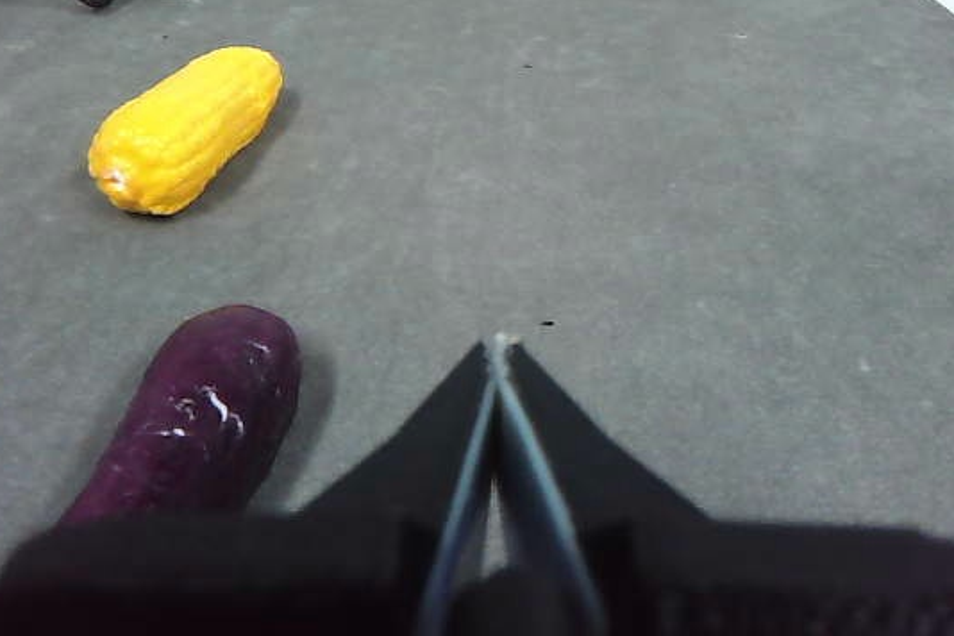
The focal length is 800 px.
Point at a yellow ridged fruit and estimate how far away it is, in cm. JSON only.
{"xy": [186, 131], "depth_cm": 33.8}
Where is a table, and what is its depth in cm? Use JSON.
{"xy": [774, 170], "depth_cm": 43.5}
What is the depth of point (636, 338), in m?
0.314
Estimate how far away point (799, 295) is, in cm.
34.7
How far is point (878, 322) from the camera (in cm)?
33.6
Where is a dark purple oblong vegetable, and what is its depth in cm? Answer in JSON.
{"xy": [197, 415], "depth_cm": 21.0}
